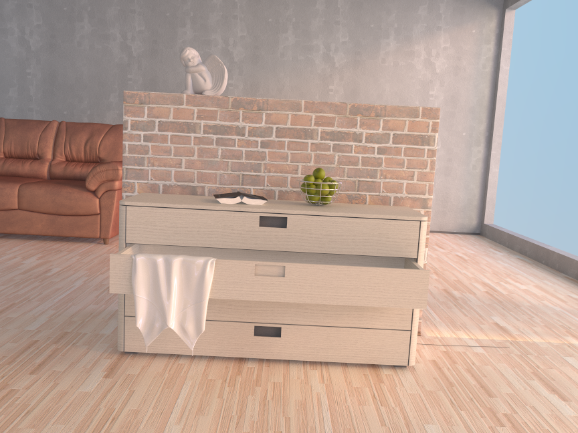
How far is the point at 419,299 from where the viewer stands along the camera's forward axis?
2079 mm

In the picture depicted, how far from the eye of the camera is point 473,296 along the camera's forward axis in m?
3.62

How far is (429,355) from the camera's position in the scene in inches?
99.3

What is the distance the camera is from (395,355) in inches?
91.4

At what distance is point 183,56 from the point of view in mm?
2689

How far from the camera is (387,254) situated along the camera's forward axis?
227cm

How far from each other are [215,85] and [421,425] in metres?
1.68

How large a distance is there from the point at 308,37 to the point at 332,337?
14.8ft

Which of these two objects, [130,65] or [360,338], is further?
[130,65]

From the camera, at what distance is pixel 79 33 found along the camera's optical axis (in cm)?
615

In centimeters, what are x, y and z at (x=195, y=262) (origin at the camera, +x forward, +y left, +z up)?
(205, 32, -16)

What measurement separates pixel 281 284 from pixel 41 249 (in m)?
2.89

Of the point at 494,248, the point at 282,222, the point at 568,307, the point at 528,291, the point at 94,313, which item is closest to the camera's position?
the point at 282,222

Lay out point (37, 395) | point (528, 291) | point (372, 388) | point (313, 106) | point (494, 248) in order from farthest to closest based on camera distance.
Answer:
point (494, 248) > point (528, 291) > point (313, 106) > point (372, 388) > point (37, 395)

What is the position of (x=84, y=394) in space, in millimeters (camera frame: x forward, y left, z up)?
(1954, 679, -592)

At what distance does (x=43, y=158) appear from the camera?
5244 millimetres

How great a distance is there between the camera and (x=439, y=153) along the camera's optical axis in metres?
6.32

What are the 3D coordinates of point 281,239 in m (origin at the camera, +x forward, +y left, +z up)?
(2.26, 0.03, -0.09)

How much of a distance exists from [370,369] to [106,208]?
2.97 meters

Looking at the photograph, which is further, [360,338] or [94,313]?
[94,313]

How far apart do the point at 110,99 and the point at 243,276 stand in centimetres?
473

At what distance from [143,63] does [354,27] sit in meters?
2.21

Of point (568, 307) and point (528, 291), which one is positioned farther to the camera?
point (528, 291)
